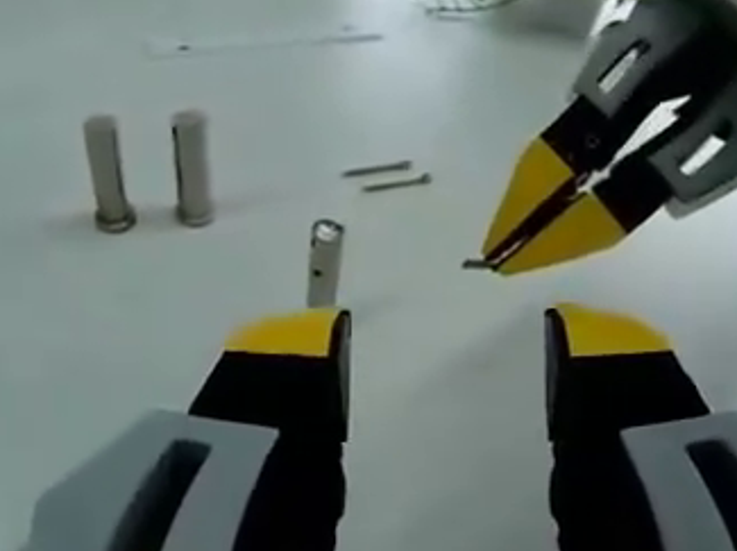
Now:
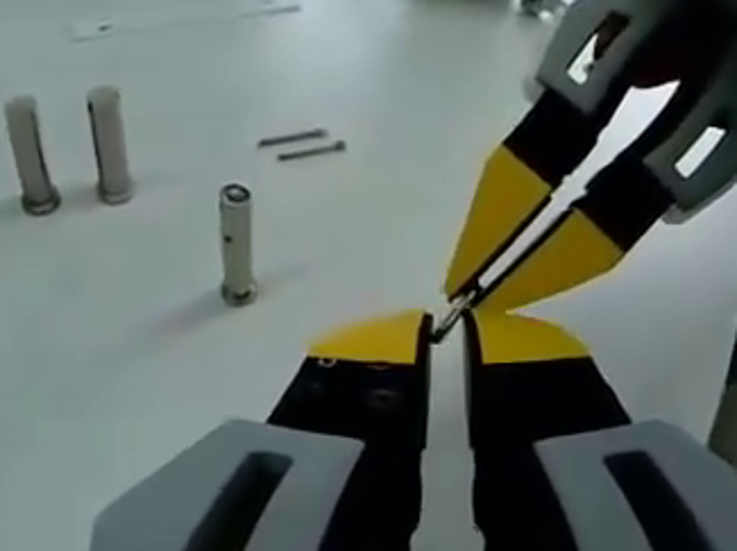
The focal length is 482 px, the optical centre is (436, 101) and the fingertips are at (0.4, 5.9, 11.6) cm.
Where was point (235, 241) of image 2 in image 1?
[325, 274]
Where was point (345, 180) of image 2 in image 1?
[431, 213]
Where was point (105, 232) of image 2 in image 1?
[184, 252]
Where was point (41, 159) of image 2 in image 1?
[119, 178]
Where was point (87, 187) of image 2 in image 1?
[166, 208]
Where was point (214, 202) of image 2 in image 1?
[304, 237]
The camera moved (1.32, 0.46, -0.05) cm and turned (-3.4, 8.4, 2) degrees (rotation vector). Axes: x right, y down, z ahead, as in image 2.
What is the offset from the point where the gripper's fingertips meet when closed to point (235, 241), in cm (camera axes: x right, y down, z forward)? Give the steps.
Match in image 1: (325, 274)
Lens distortion: too large to triangulate
Estimated depth: about 18.4 cm
Right of the camera: about -8.5 cm
Down from the camera: about 5.9 cm
From the fingertips = (right, down, depth) - fingertips = (-8.5, 5.9, 18.4) - (0.4, 5.9, 11.6) = (-8.9, 0.0, 6.8) cm
Between the fingers? no
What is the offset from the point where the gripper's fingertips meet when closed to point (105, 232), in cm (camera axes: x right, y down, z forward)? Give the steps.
Match in image 1: (184, 252)
Lens distortion: too large to triangulate
Estimated depth: about 20.6 cm
Right of the camera: about -17.7 cm
Down from the camera: about 7.0 cm
From the fingertips = (right, down, depth) - fingertips = (-17.7, 7.0, 20.6) - (0.4, 5.9, 11.6) = (-18.1, 1.1, 9.0) cm
Between the fingers? no
